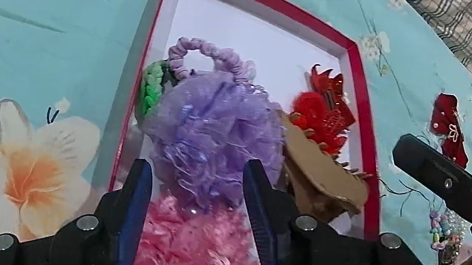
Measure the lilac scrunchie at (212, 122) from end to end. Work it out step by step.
Real span ≈ 6.5 cm
Edge pixels: (205, 74), (223, 202)
Apparent span = √((223 - 205)² + (202 - 74)²) = 129 px
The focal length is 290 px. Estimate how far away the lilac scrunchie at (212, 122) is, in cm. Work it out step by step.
Depth = focal length × real span / apparent span = 290 × 6.5 / 129 = 14.6 cm
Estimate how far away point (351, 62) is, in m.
0.284
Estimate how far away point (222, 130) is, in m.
0.137
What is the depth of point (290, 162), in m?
0.175
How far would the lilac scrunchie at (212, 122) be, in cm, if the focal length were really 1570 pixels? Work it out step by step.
Depth = focal length × real span / apparent span = 1570 × 6.5 / 129 = 79.1 cm
